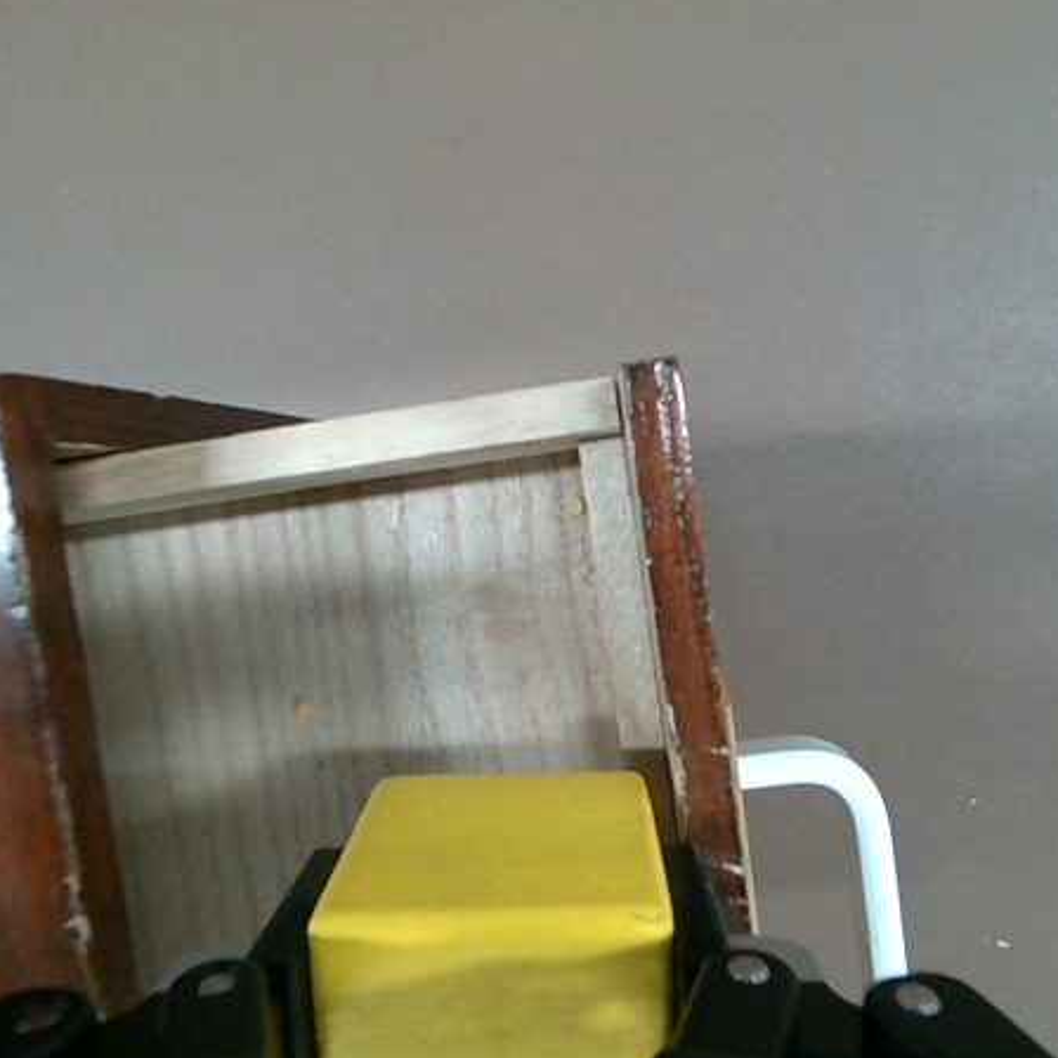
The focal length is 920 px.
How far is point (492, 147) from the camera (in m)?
0.332
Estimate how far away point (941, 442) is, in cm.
32.2
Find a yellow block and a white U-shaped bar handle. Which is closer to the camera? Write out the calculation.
Yellow block: pixel (490, 929), depth ≈ 12.2 cm
White U-shaped bar handle: pixel (773, 763), depth ≈ 19.5 cm
Comparison: 12.2 < 19.5
Answer: yellow block
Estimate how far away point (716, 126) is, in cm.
32.1
